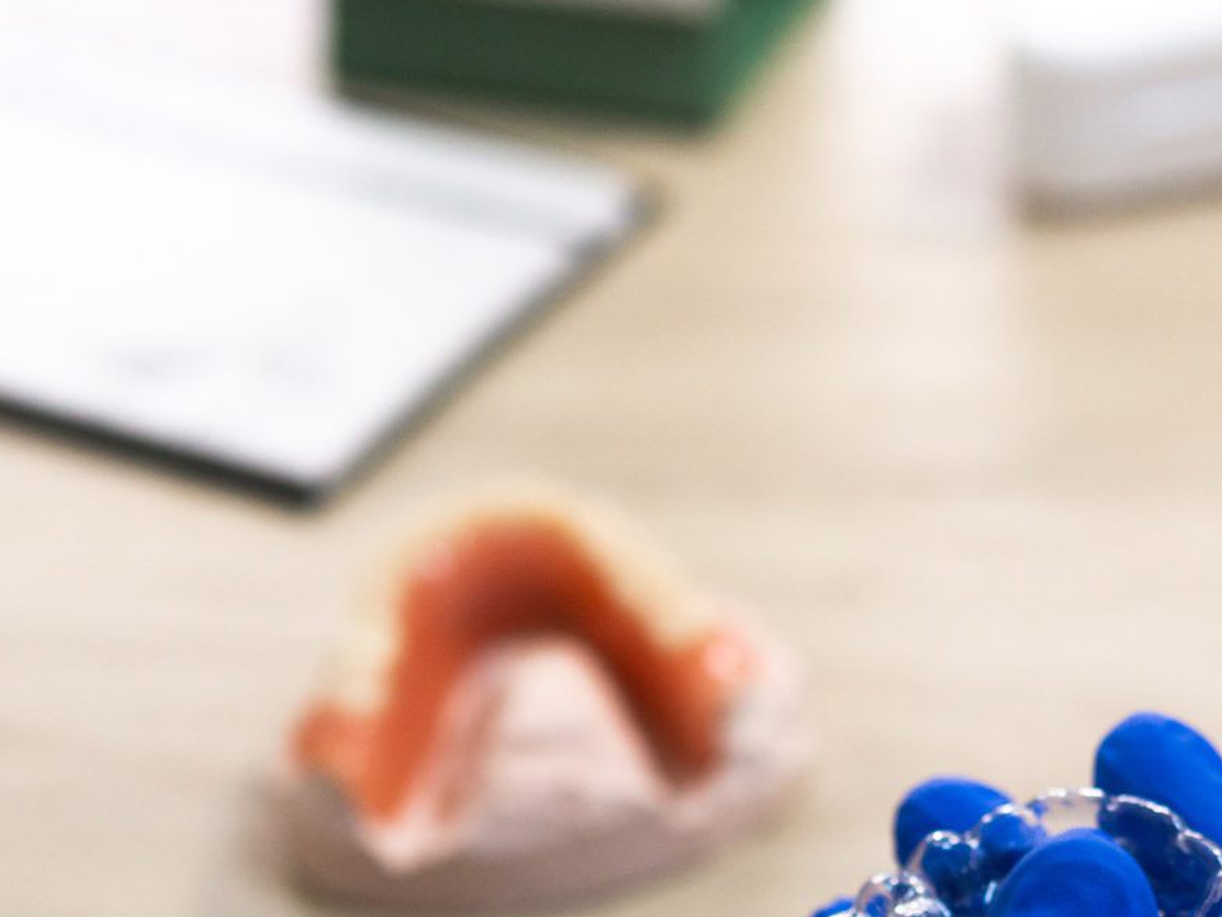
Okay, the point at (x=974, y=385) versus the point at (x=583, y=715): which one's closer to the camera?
The point at (x=583, y=715).
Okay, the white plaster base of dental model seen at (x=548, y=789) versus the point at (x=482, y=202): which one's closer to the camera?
The white plaster base of dental model seen at (x=548, y=789).
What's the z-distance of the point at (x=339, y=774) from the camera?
42.2 cm.
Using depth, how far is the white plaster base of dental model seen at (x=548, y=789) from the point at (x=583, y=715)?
1.5 cm.
